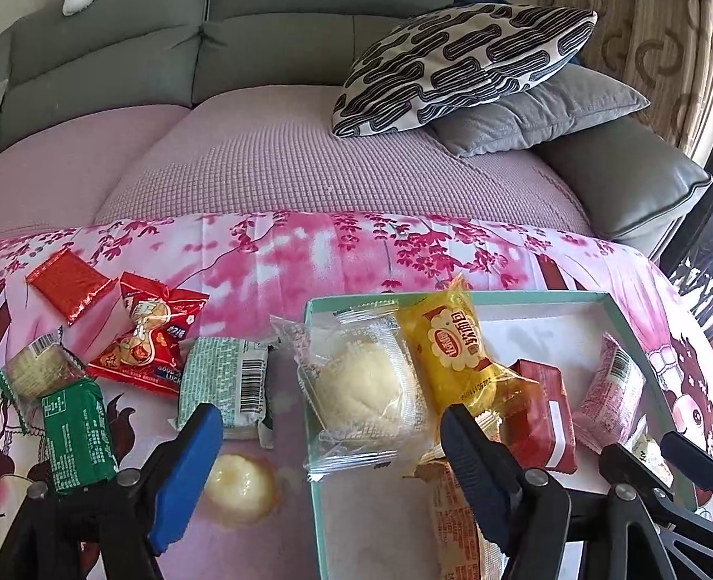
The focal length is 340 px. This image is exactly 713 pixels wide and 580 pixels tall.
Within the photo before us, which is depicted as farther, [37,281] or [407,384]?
[37,281]

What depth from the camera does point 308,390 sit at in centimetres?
16.6

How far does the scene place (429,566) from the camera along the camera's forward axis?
0.454 feet

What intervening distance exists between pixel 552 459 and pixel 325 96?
0.692m

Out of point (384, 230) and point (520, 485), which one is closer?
point (520, 485)

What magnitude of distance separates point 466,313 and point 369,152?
0.995 feet

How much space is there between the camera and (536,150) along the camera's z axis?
1.761 ft

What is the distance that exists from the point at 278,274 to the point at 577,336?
0.273 m

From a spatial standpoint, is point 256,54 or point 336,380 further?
point 256,54

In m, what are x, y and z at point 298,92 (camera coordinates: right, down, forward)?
(-0.117, -0.431, 0.645)

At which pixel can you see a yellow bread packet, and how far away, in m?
(453, 348), 0.184 m

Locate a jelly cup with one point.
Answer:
(239, 485)

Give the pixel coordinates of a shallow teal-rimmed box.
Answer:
(317, 493)

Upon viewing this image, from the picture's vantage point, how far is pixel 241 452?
0.175m

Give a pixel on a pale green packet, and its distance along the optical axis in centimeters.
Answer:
[225, 381], 18.0 centimeters

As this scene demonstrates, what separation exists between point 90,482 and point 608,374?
0.354m

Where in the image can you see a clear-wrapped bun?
(359,387)

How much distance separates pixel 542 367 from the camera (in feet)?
0.685

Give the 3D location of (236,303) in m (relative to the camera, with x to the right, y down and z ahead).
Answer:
(-0.092, 0.010, 0.250)

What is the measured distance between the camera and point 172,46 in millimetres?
633

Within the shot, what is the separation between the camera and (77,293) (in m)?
0.221

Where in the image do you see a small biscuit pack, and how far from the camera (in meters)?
(39, 365), 0.165 meters

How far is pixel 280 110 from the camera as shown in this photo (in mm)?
535
